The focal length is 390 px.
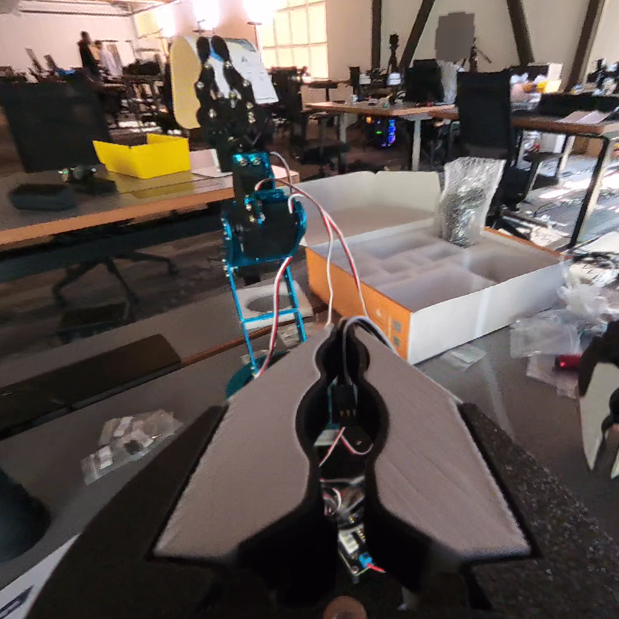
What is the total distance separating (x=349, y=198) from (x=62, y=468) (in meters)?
0.865

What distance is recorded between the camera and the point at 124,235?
1.269 metres

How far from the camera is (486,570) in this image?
0.053 metres

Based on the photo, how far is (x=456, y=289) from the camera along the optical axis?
24.65 inches

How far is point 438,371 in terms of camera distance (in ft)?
1.688

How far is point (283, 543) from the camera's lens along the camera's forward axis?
0.063 m

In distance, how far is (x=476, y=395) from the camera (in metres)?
0.467

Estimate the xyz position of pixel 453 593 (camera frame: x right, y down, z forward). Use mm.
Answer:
(21, 42, 50)

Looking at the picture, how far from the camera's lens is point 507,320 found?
0.594m

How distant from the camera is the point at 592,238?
271.2cm

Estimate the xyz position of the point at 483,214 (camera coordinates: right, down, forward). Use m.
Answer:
(0.330, -0.169, 0.728)

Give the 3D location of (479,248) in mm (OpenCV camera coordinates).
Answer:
(313, -103, 699)

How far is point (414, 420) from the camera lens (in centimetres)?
8.5
